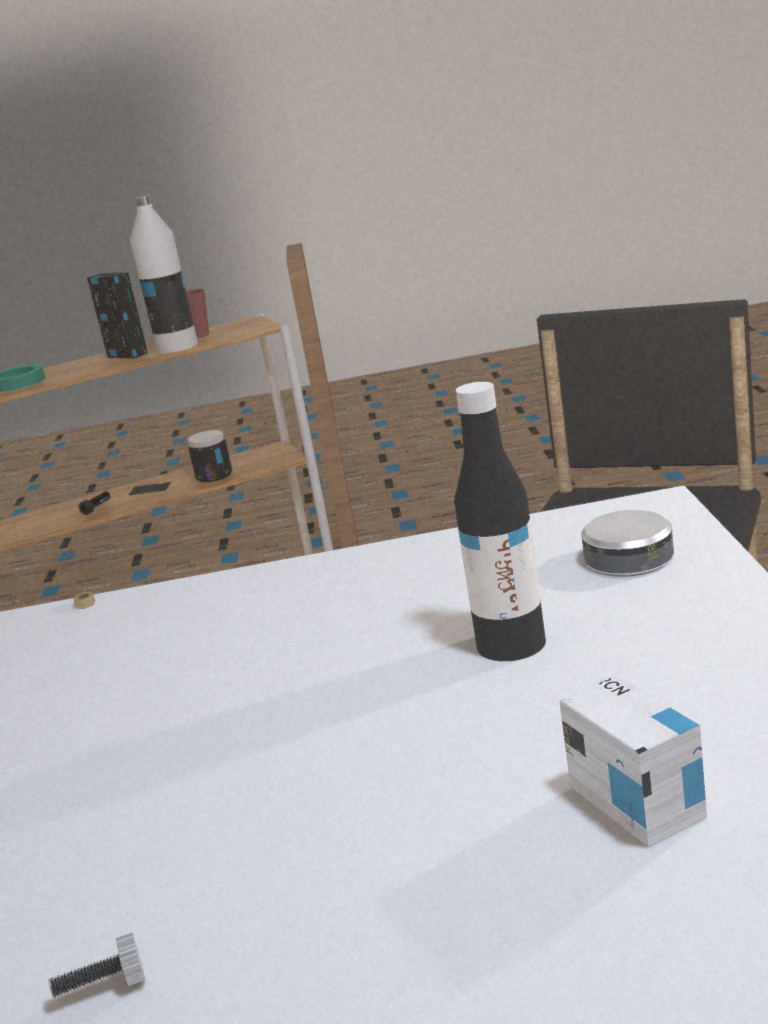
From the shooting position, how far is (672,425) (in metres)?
2.423

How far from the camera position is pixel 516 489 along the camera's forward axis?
94.3cm

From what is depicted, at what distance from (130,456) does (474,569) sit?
4.223m

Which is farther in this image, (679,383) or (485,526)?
(679,383)

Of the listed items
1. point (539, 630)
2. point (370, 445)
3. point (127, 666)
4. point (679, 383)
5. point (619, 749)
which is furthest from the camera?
point (370, 445)

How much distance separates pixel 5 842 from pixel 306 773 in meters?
0.225

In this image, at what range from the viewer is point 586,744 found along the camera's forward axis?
0.768 m

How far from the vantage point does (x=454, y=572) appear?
1167 millimetres

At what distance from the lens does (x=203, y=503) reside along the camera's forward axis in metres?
4.295

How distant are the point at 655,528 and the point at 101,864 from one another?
1.903 feet

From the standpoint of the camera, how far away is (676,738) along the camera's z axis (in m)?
0.723

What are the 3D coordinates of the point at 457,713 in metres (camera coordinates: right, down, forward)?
(0.058, 0.158, 0.922)

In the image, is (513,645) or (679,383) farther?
(679,383)

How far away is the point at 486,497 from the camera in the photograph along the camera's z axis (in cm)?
93.5

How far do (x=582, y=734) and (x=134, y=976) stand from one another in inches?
12.37

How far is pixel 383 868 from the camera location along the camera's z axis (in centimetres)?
76.2

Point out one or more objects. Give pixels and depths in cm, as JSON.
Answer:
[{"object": "bolt", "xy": [103, 968], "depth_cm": 69.3}, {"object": "box", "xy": [634, 759], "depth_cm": 71.9}]

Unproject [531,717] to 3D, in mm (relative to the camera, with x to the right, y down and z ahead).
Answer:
(113, 157, 899)
